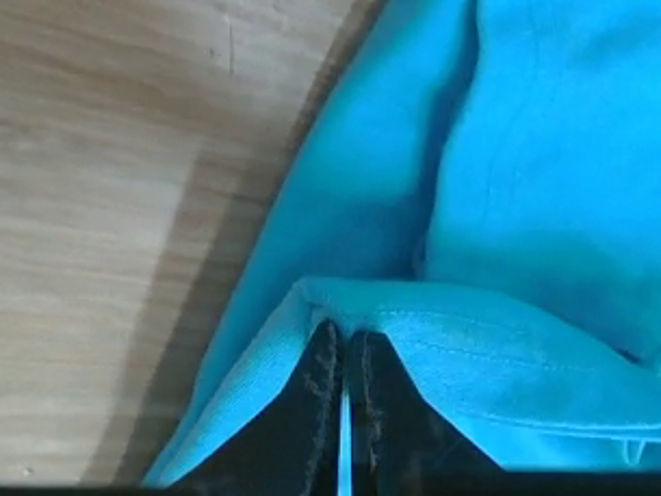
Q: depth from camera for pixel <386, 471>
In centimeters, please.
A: roughly 8.2 cm
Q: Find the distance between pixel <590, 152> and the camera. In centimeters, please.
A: roughly 18.7 cm
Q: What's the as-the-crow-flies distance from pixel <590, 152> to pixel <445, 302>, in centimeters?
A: roughly 5.2 cm
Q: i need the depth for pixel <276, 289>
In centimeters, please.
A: roughly 18.0 cm
